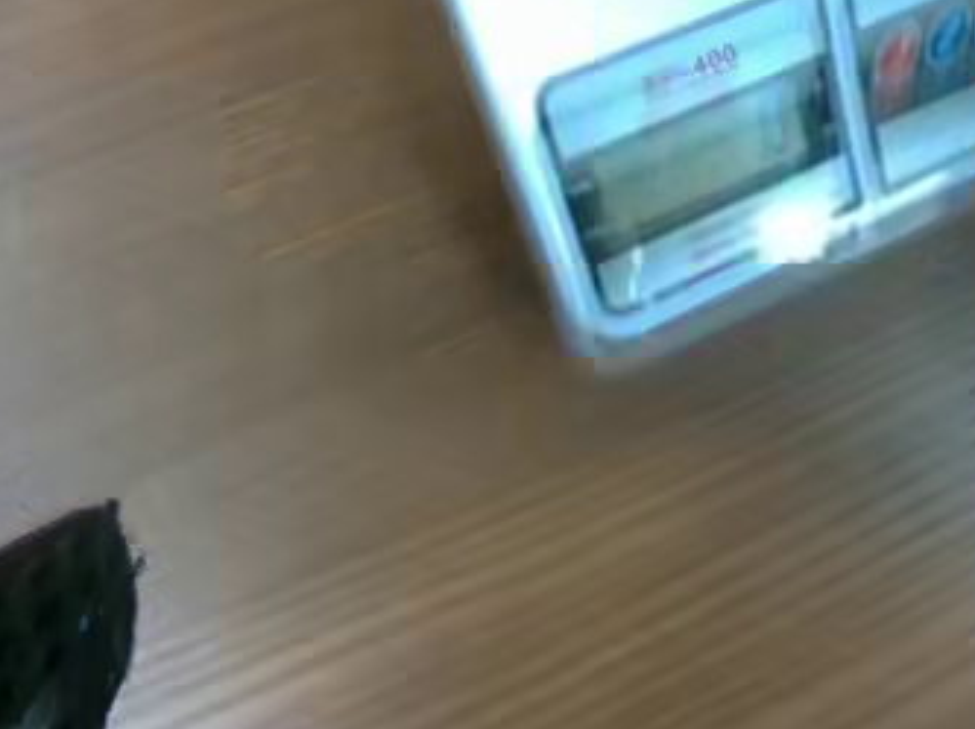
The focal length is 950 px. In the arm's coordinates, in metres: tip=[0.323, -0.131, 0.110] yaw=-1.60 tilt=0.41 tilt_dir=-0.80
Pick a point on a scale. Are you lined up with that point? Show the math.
Scale: pixel (780, 65)
Where the gripper would land: (430, 294)
Offset right in the picture ≈ 0.073 m
Offset up in the picture ≈ 0.051 m
Picture right, in the arm's axes = (cos(yaw), sin(yaw)) = (cos(-1.60), sin(-1.60)) = (-0.029, -1.000)
Picture up, in the arm's axes = (-sin(yaw), cos(yaw)) = (1.000, -0.029)
Move = offset right × picture right + offset up × picture up = 0.073 × (-0.029, -1.000) + 0.051 × (1.000, -0.029) = (0.049, -0.074) m
New position = tip + move = (0.323, -0.131) + (0.049, -0.074) = (0.372, -0.205) m
Length of the move = √(0.049² + (-0.074)²) = 0.089 m
Lined up (within 0.02 m)? 0.089 ≥ 0.02, so no
